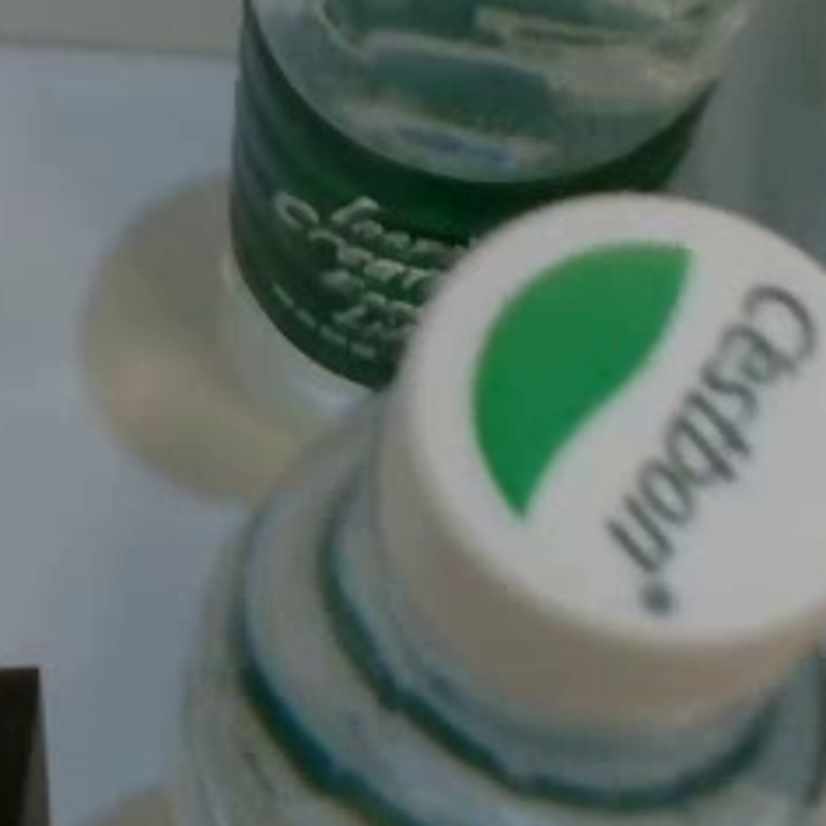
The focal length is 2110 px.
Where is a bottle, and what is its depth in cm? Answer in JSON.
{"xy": [509, 771], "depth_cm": 15.5}
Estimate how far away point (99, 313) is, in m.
0.35
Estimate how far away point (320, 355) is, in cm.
30.3
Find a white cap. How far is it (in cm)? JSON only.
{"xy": [631, 481], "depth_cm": 13.3}
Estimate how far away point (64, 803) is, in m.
0.31
